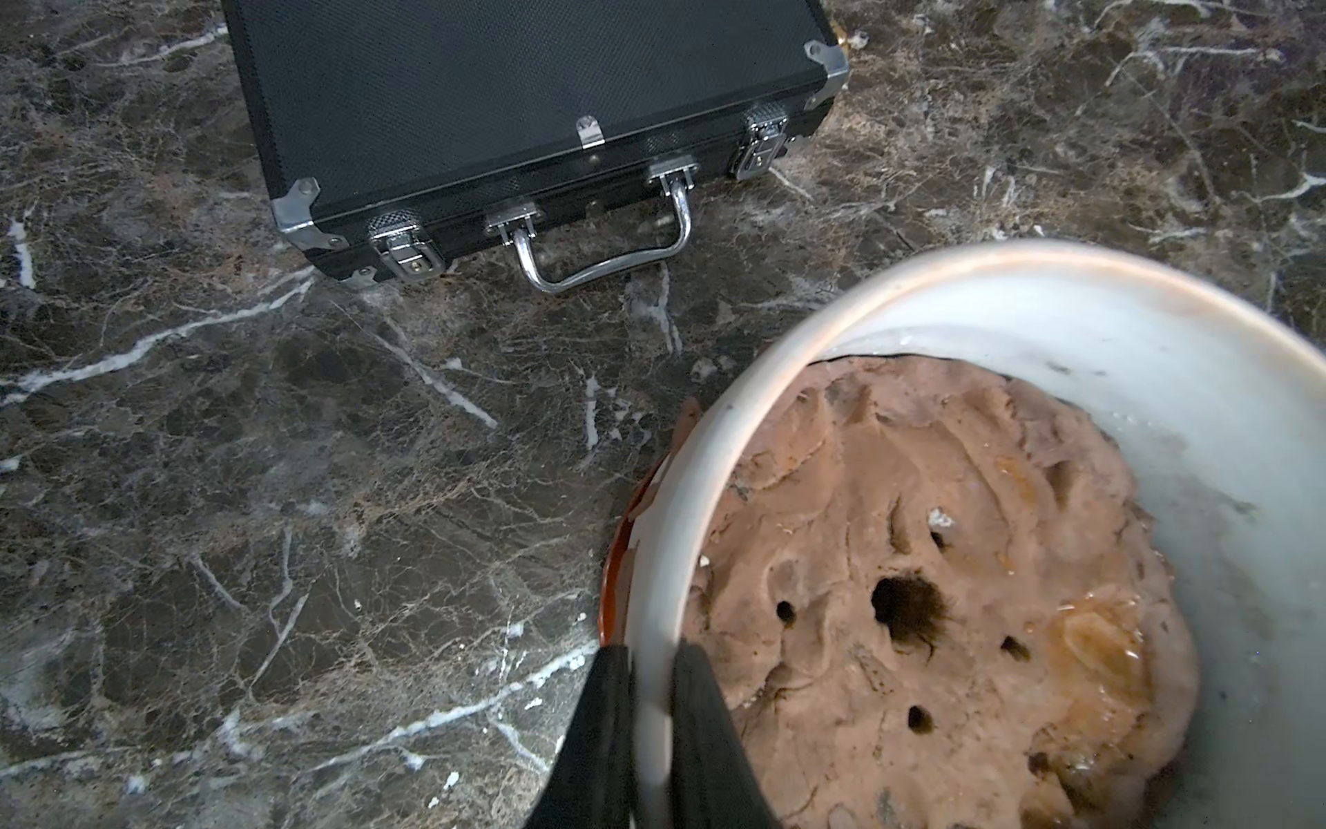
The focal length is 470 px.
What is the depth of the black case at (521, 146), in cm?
23.7
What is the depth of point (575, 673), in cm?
24.0
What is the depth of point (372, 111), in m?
0.22
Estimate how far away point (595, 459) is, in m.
0.26
